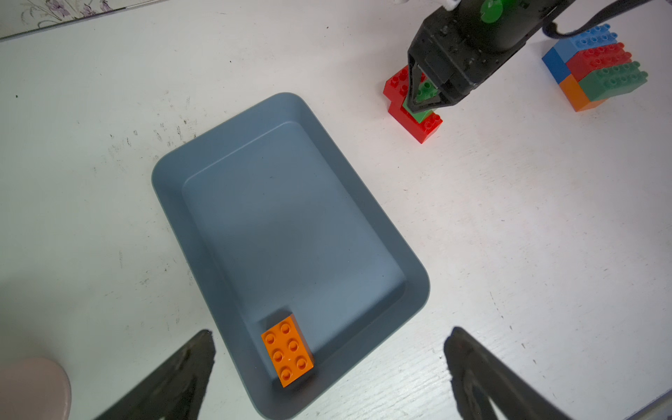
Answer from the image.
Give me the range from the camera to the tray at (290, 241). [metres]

0.27 metres or so.

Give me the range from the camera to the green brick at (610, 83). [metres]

0.30 metres or so.

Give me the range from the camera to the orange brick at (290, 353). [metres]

0.22 metres or so.

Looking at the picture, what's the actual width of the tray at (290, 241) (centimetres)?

Something like 19 centimetres.

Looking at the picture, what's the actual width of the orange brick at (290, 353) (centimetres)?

About 3 centimetres across.

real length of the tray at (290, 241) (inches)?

About 11 inches.

